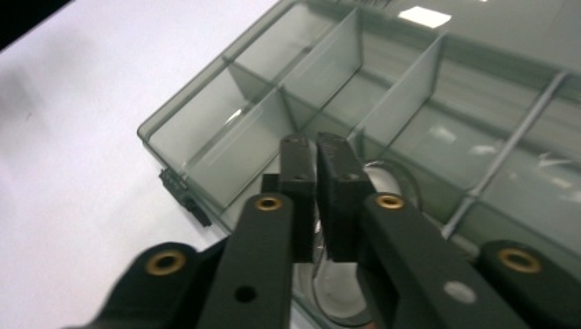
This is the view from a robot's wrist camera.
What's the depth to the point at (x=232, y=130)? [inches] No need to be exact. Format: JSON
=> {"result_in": 6}
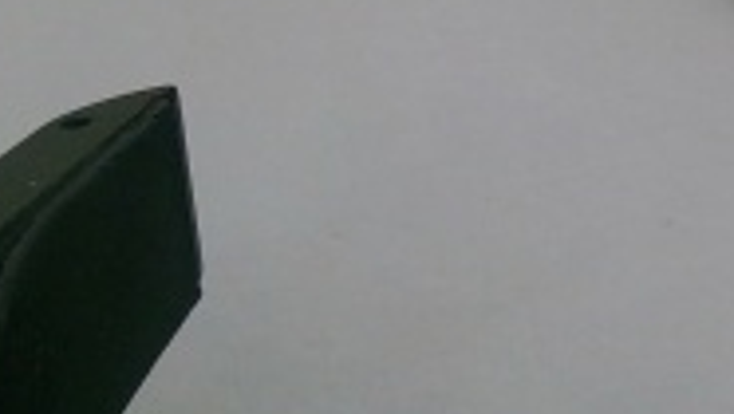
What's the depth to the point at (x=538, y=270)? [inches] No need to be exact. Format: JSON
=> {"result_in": 7}
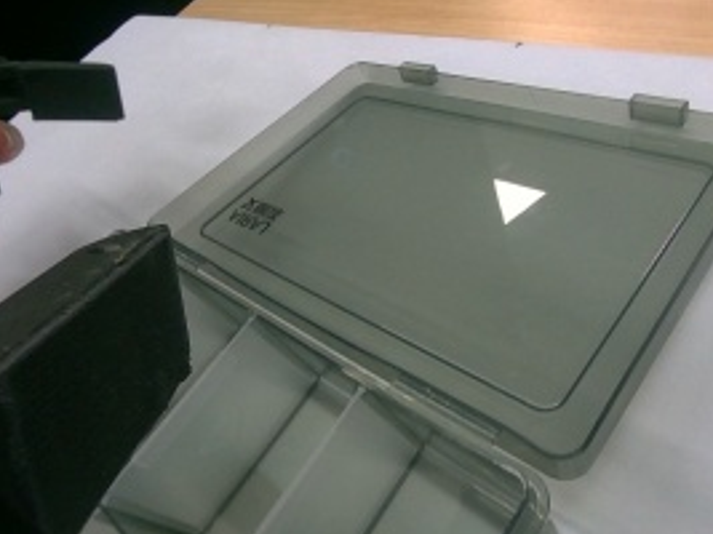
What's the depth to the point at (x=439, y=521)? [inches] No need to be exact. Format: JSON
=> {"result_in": 6}
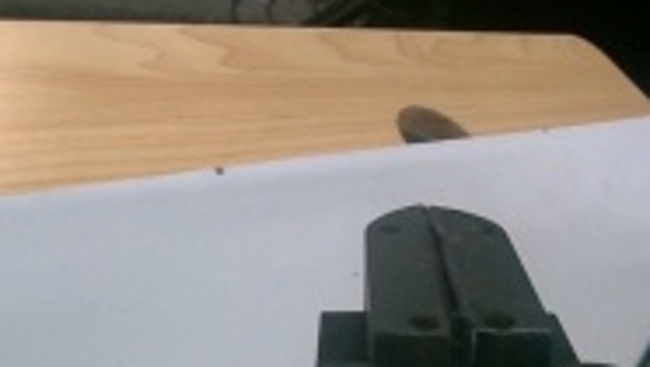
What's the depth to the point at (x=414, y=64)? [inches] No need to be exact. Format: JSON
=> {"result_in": 17}
